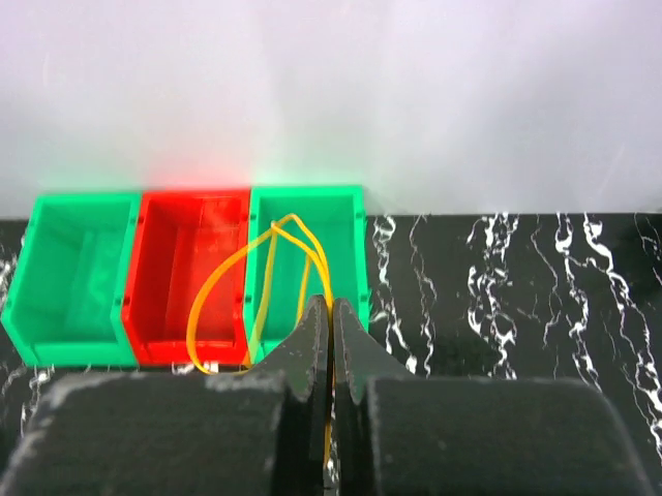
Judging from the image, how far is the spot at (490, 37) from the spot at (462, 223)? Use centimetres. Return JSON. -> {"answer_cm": 26.5}
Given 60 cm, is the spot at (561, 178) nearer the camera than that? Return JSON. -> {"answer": true}
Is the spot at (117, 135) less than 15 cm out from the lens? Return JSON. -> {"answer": false}
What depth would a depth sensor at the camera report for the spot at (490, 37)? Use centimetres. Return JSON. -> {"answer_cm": 26.5}
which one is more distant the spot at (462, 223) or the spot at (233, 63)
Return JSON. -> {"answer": "spot at (462, 223)"}
